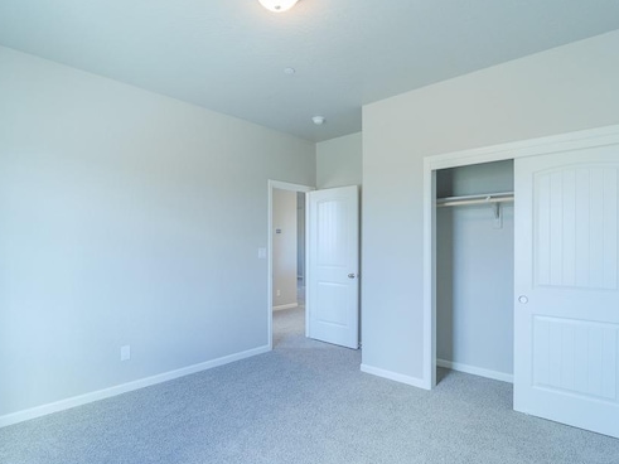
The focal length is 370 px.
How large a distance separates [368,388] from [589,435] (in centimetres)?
159

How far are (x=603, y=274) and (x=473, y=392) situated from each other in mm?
1447

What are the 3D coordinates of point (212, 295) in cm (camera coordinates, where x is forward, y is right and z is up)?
(393, -108, -71)

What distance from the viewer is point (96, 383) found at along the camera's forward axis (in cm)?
299

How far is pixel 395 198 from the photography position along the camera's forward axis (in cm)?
364

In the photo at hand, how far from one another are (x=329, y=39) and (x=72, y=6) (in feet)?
5.39

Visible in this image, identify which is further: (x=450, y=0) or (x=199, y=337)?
(x=199, y=337)

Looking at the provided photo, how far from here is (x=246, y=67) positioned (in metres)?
3.00

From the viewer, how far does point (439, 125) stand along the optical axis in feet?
11.2

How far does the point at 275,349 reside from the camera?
15.0ft

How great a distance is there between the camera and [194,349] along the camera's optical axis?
147 inches

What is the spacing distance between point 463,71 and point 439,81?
0.76 feet

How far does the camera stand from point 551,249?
2875 mm

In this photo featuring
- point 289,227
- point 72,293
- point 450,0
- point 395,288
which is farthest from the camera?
point 289,227

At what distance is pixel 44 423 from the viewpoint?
101 inches

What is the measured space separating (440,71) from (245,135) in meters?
2.20

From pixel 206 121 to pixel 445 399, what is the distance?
3.58 m

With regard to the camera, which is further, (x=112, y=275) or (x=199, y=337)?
(x=199, y=337)

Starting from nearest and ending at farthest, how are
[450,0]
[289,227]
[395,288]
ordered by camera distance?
1. [450,0]
2. [395,288]
3. [289,227]

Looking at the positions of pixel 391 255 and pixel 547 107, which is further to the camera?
pixel 391 255

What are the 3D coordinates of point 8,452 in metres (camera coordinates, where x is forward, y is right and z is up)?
(2.18, -1.97, -1.43)

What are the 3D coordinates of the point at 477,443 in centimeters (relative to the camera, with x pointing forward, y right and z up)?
(248, 112, -144)

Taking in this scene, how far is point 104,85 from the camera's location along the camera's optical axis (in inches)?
124
